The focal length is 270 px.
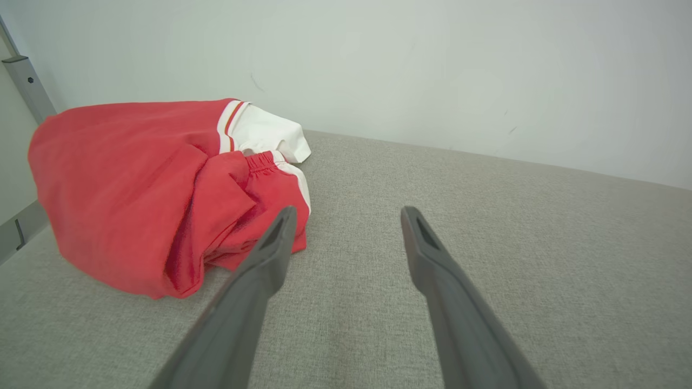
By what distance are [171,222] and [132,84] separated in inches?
24.16

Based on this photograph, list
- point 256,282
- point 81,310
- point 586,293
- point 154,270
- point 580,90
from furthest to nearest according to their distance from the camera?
point 580,90 > point 586,293 > point 81,310 > point 154,270 > point 256,282

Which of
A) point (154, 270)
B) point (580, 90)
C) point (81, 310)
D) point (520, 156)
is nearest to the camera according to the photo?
point (154, 270)

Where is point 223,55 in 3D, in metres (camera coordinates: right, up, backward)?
(-0.247, 0.269, -0.529)

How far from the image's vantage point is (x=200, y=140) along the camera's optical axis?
0.227 m

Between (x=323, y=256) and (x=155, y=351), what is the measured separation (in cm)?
12.7

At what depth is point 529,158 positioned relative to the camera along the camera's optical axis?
60.7 cm

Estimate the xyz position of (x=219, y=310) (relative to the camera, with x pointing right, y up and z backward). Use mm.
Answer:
(-30, -29, -62)

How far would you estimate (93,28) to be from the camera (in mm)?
518

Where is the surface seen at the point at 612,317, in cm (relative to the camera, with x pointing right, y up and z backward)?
(21.9, -10.6, -20.1)

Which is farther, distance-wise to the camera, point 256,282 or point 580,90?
point 580,90

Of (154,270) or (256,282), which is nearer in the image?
(256,282)

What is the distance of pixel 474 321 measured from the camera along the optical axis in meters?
0.062

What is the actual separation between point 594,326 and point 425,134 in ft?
1.508

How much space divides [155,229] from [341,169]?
0.682 ft

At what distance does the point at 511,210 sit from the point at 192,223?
312mm

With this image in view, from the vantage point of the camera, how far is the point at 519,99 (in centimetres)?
53.2

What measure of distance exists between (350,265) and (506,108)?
0.524 m

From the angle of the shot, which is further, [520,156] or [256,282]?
[520,156]

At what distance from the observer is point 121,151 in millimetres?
190

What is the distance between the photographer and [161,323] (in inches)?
6.81

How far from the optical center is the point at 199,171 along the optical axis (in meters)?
0.201

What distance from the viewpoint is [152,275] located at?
0.148 meters
